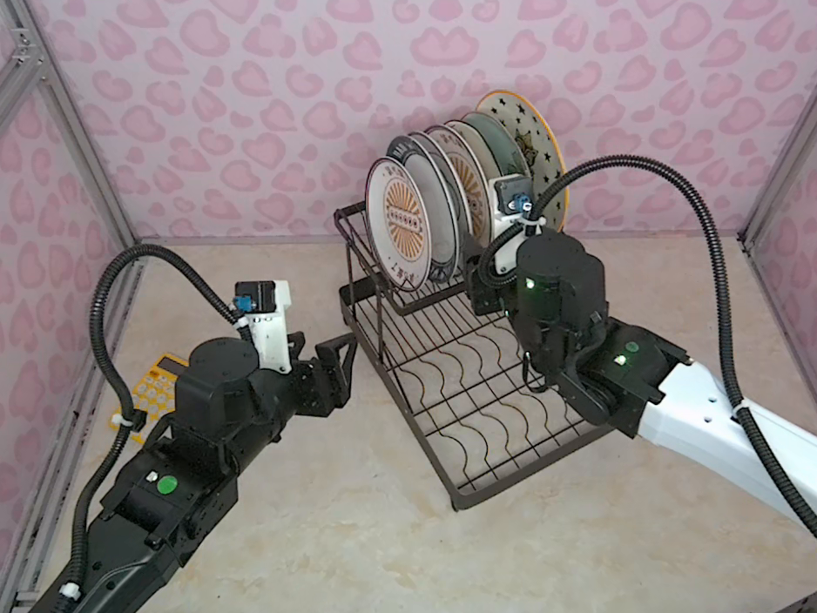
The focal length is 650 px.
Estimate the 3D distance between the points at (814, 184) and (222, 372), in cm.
103.4
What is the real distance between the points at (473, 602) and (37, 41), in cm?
97.7
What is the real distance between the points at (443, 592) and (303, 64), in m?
0.782
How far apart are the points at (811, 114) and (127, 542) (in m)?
1.126
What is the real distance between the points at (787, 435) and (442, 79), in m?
0.742
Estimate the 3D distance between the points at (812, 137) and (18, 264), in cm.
124.6
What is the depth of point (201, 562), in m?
0.857
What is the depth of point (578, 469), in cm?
93.4
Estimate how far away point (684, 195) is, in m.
0.532
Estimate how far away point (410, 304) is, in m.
0.821
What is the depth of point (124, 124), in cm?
107.4
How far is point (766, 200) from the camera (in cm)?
119.1
